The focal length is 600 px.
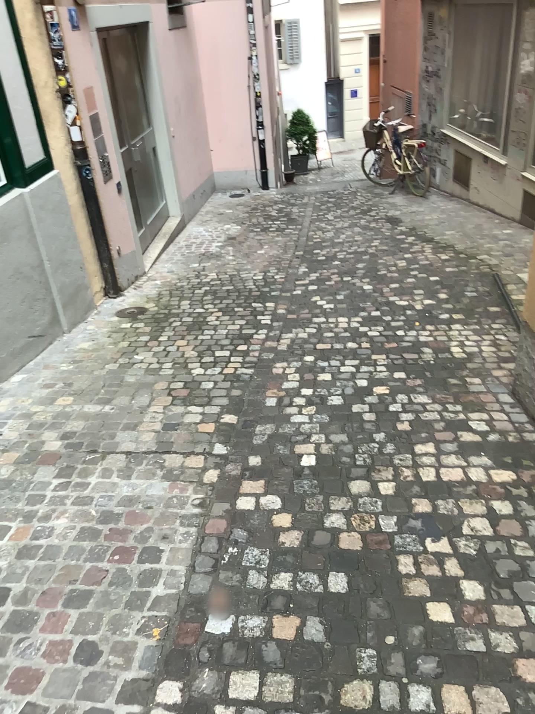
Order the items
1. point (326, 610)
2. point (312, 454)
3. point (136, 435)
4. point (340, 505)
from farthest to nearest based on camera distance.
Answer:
point (136, 435) > point (312, 454) > point (340, 505) > point (326, 610)

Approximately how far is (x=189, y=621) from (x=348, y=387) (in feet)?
5.73

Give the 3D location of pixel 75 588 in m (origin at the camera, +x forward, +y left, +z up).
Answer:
(2.07, 0.66, -0.83)

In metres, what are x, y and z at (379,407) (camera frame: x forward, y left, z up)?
(3.14, -0.59, -0.31)

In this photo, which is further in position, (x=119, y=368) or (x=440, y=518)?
(x=119, y=368)

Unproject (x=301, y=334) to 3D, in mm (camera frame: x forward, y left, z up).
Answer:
(4129, -240, 101)

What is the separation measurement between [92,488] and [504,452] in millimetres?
1833

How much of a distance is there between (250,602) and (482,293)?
3555mm

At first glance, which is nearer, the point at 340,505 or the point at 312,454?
the point at 340,505

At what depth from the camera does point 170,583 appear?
6.81 ft

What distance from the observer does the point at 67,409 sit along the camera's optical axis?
10.7 feet

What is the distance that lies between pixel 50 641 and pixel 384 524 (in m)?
1.23

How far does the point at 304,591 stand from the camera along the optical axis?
201 cm

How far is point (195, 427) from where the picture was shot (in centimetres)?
306

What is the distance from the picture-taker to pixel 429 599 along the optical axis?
1946 mm

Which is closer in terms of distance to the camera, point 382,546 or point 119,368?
point 382,546

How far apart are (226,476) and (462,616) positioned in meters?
1.15

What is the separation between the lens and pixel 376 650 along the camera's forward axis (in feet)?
5.86

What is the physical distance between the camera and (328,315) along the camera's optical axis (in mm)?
4434

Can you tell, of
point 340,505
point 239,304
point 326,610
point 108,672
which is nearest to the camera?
point 108,672

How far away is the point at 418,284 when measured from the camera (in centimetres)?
497

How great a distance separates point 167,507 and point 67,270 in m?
2.54

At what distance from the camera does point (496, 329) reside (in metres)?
4.05
